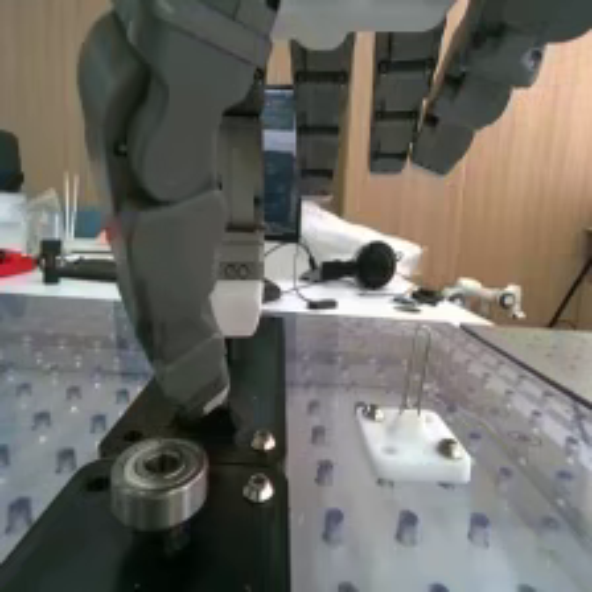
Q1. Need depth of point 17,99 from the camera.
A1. 2.603 m.

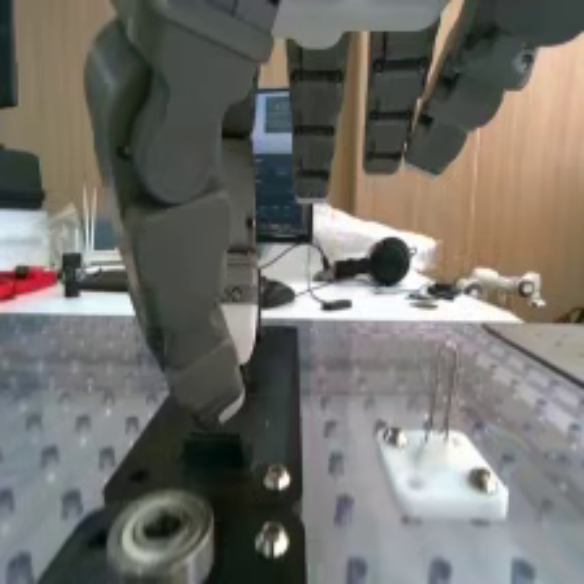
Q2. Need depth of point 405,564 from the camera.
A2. 0.108 m.

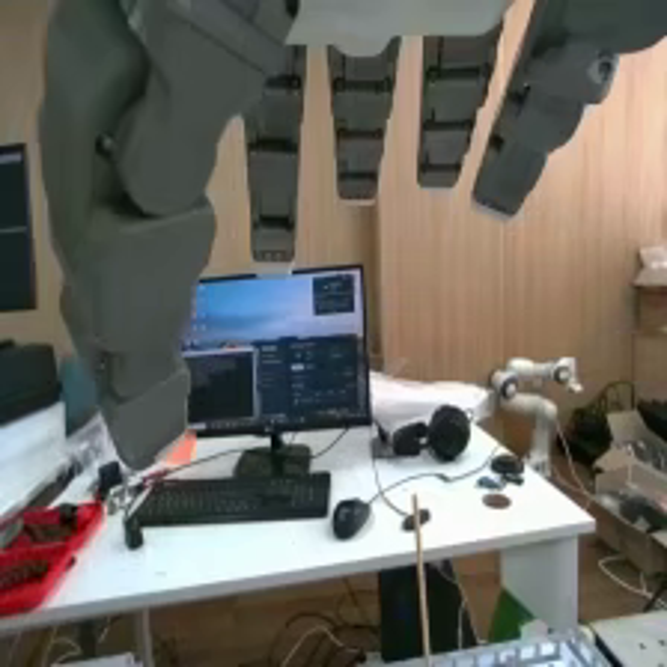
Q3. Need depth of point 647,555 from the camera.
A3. 1.834 m.

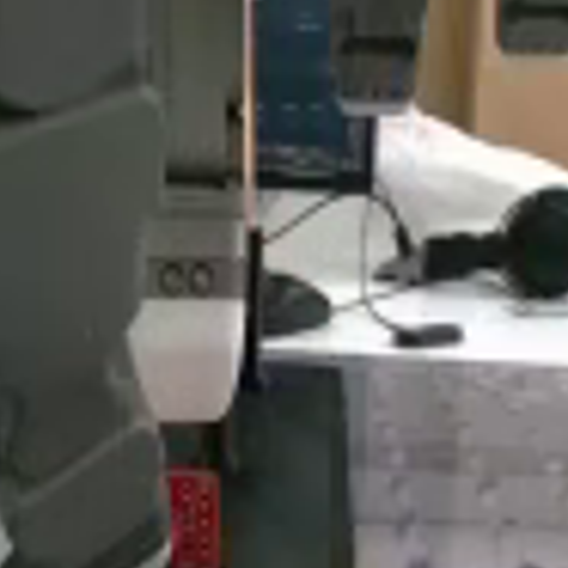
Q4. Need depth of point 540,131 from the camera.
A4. 2.441 m.

